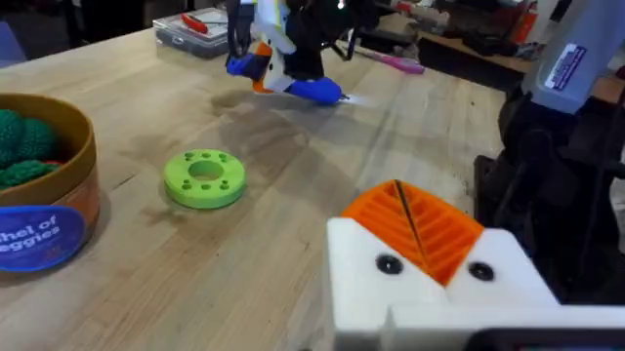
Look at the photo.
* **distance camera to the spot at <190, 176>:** 384 mm
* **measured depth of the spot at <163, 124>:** 489 mm
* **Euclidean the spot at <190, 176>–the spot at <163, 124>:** 147 mm
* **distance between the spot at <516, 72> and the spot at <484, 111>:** 1301 mm
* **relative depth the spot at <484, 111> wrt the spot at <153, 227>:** 406 mm
